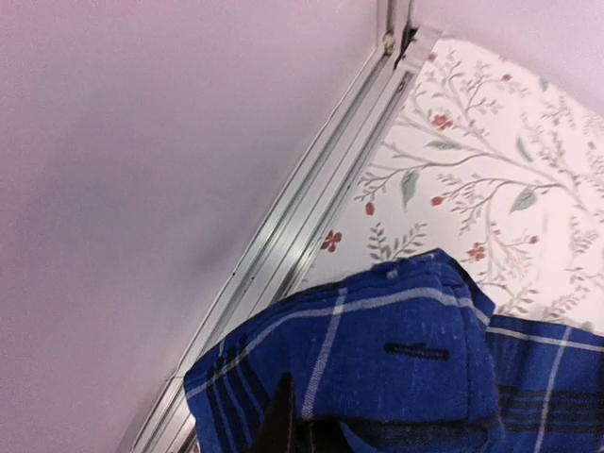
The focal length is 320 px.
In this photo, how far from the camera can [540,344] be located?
17.2cm

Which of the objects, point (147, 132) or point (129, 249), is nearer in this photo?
point (147, 132)

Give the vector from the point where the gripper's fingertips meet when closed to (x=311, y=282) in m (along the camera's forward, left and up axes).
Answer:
(0.126, -0.009, 0.010)

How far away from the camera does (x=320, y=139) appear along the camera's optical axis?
0.889 ft

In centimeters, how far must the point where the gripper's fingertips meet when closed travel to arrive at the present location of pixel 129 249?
10.9

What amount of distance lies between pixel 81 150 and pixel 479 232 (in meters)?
0.240

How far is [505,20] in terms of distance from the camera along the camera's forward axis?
21.3 centimetres

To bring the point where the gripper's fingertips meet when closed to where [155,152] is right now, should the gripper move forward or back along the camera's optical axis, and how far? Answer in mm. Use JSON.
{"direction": "forward", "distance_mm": 39}

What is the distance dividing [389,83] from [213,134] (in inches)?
6.95

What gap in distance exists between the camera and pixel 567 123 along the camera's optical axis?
0.215m

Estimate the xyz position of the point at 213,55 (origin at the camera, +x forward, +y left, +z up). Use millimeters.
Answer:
(129, 39, 76)

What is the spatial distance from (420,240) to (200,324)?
0.199m

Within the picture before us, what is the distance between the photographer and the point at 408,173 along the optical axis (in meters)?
0.229

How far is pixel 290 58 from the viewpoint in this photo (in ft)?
0.601

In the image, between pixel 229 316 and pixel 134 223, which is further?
pixel 229 316

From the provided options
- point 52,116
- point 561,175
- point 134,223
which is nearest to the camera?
point 52,116

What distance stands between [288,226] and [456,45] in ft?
0.781

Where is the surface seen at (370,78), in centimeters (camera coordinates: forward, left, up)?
(27.0, -6.5, 13.1)

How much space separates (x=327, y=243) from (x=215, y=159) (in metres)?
0.098

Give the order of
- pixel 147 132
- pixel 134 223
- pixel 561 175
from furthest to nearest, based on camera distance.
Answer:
pixel 561 175 > pixel 134 223 > pixel 147 132

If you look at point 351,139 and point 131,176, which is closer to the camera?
point 131,176

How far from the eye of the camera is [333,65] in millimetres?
238

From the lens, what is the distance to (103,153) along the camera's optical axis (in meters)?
0.107

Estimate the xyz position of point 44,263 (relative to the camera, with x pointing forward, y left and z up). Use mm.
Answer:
(102, 104, -17)

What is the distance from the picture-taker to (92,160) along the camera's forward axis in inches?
4.10

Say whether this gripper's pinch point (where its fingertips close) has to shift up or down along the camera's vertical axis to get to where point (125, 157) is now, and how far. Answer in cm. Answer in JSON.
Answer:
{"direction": "up", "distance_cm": 7.9}

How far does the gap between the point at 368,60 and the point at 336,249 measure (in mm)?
188
